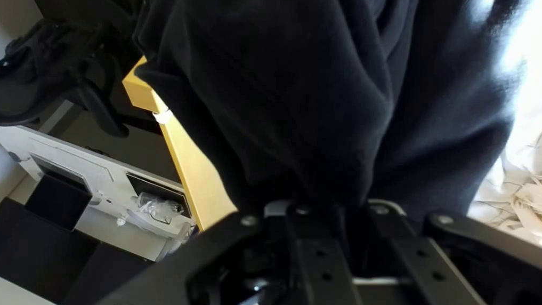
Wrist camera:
I'd like to know the distance between the surface at (x=179, y=249) and the surface at (x=192, y=274). -> 12 mm
I'd like to know the distance between the surface at (x=192, y=302) and the surface at (x=166, y=191). -> 1685 mm
I'd like to know the distance between the surface at (x=268, y=280) and the surface at (x=68, y=67). -> 1490 mm
What's the difference between how far the surface at (x=166, y=191) is and how far the surface at (x=314, y=293) is from the camera? -> 1628 mm
How far from the camera would you say the surface at (x=192, y=274) is? -> 96 mm
The surface at (x=268, y=280) — depth? -> 123 mm
